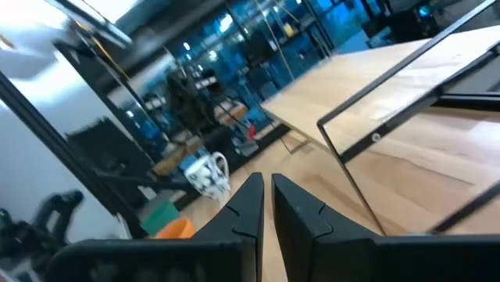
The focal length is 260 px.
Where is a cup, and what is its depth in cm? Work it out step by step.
Position in the image: (205, 176)
Edge pixels: (198, 190), (227, 164)
Span in the image = √((227 − 198)² + (190 − 164)²) = 39 px
True span ≈ 10.2 cm
Distance from the camera = focal length × true span ÷ span in the image = 260 × 10.2 ÷ 39 = 68.0 cm
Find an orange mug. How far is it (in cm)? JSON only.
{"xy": [174, 227], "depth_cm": 44.9}
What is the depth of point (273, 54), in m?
4.311
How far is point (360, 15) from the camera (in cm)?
435.5
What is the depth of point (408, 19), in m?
3.041
